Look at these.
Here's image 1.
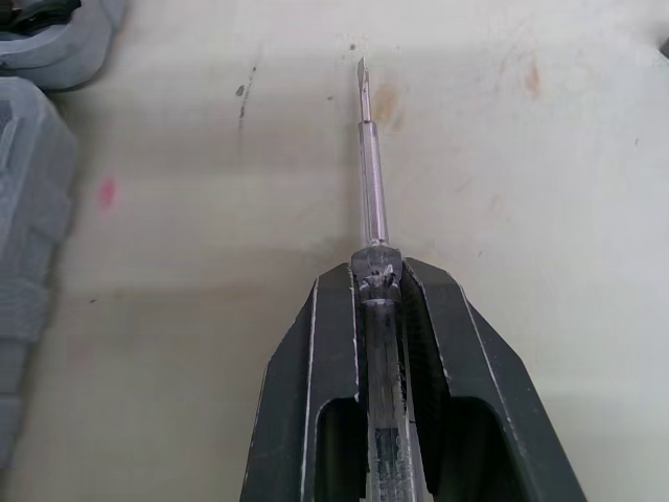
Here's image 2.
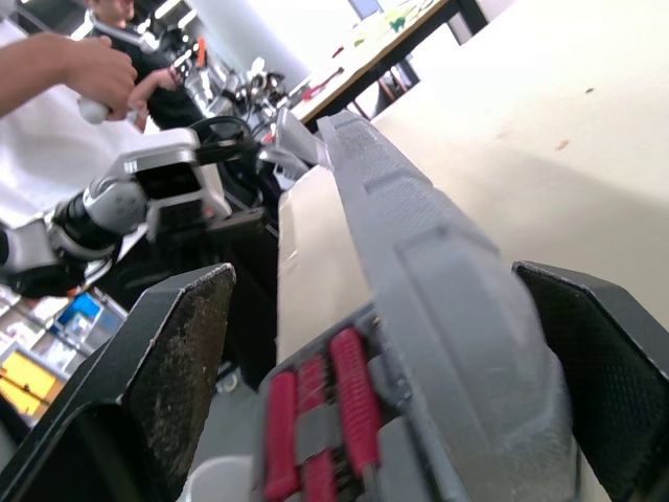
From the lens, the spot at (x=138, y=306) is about 0.069 metres away.
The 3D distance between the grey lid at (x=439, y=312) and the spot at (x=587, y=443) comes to 0.033 metres.
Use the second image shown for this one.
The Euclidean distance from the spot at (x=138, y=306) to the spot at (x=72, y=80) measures 0.572 metres.
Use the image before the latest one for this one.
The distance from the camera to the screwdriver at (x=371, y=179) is 0.109 metres.
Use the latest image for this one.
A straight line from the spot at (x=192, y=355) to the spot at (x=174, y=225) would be 0.229 metres long.
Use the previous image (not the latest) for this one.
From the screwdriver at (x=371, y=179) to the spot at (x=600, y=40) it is 0.089 metres.
